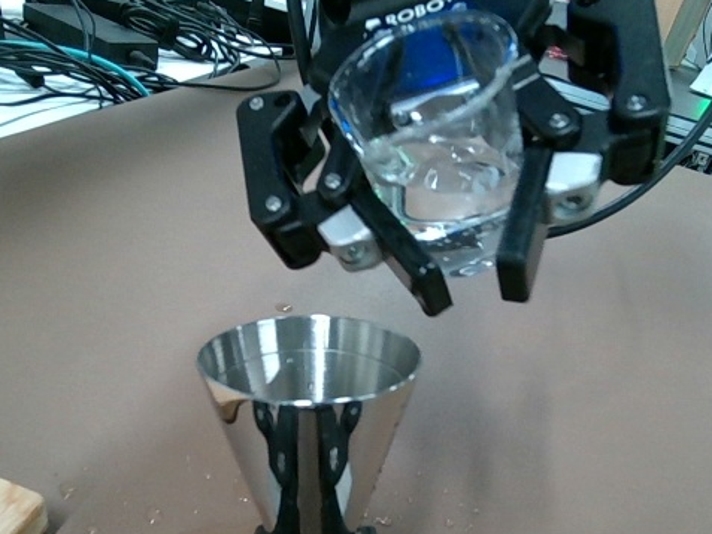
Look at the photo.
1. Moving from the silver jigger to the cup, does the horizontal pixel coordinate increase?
yes
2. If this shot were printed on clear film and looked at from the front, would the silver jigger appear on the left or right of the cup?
left
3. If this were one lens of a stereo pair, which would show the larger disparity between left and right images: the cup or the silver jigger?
the silver jigger
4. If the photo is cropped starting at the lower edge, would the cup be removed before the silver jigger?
no
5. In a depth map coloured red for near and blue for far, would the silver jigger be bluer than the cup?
no
